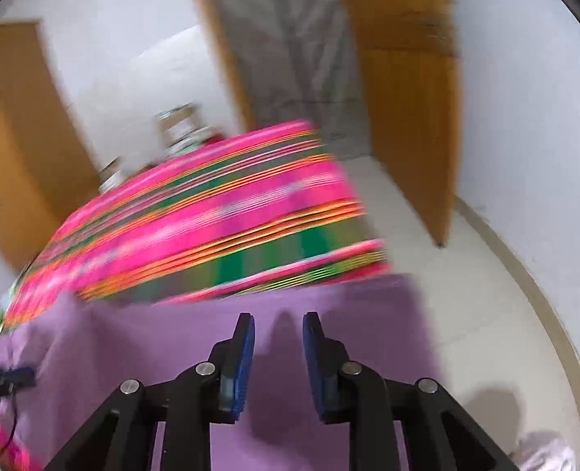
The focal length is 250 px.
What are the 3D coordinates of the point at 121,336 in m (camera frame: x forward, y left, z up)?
(0.169, 0.145, -0.085)

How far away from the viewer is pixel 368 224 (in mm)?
226

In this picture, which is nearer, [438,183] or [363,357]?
[363,357]

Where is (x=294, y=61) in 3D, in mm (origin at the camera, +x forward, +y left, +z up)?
(1355, -41, 1133)

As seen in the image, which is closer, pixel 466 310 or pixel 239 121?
pixel 466 310

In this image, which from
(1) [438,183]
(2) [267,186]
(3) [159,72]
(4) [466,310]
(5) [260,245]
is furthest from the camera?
(3) [159,72]

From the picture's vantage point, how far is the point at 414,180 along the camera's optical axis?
1.155 metres

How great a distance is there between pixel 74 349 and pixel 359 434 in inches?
10.55

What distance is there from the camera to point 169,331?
16.8 centimetres

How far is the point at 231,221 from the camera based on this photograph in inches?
11.23

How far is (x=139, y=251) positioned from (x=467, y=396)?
0.969 meters

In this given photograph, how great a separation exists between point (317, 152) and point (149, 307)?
312 millimetres

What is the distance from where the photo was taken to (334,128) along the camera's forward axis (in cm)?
169.9

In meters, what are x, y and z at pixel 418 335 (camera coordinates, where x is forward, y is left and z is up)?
(0.133, -0.080, -0.060)

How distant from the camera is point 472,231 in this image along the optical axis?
1029mm

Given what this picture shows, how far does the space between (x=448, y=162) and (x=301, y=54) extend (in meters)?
1.166

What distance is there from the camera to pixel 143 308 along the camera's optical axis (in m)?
0.184

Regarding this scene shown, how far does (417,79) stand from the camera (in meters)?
0.778

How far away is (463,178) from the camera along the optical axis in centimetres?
106.2

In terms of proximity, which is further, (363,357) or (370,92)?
(370,92)

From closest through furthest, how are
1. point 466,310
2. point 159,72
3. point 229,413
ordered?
1. point 229,413
2. point 466,310
3. point 159,72

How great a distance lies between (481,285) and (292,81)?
1.565 meters

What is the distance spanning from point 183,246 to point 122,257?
0.116 m
